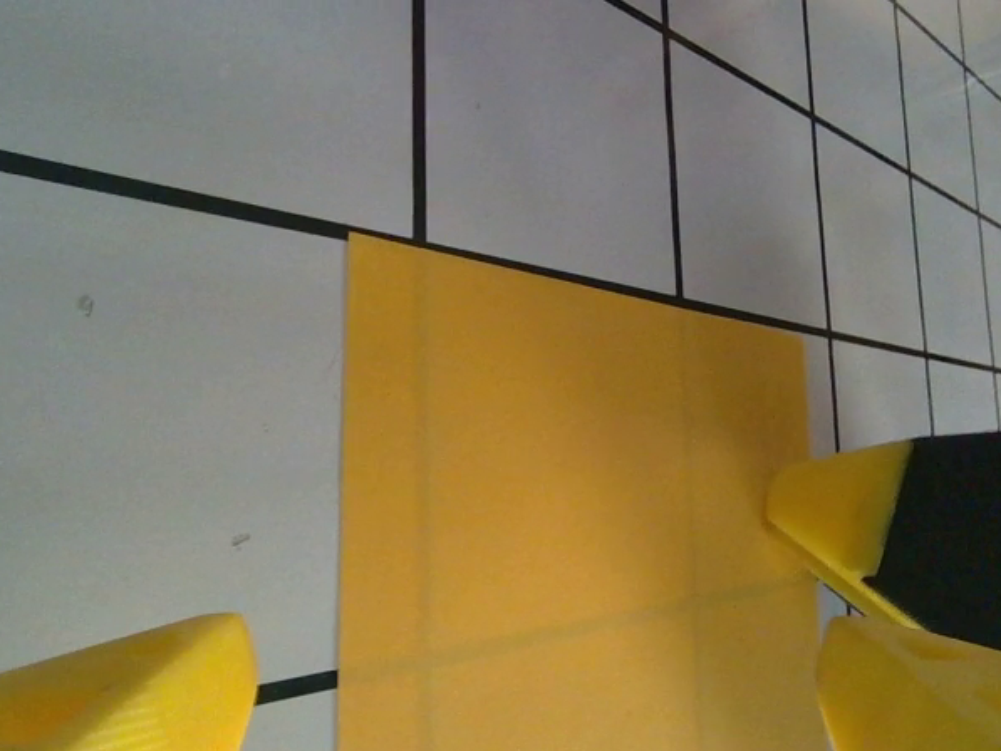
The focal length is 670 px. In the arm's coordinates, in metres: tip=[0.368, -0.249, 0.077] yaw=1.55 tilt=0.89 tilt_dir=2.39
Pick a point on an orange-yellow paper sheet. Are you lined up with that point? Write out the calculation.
Orange-yellow paper sheet: at (579, 616)
Where the gripper would land if it went straight down: (340, 599)
Offset right in the picture ~ 0.070 m
Offset up in the picture ~ -0.011 m
Picture right, in the arm's axes = (cos(yaw), sin(yaw)) = (cos(1.55), sin(1.55)) = (0.021, 1.000)
Picture up, in the arm's axes = (-sin(yaw), cos(yaw)) = (-1.000, 0.021)
Move = offset right * picture right + offset up * picture up = 0.070 * (0.021, 1.000) + (-0.011) * (-1.000, 0.021) = (0.012, 0.070) m
New position = tip + move = (0.368, -0.249) + (0.012, 0.070) = (0.380, -0.179) m
Length of the move = sqrt(0.012**2 + 0.070**2) = 0.071 m
Lined up (within 0.02 m)? 0.071 >= 0.02, so no
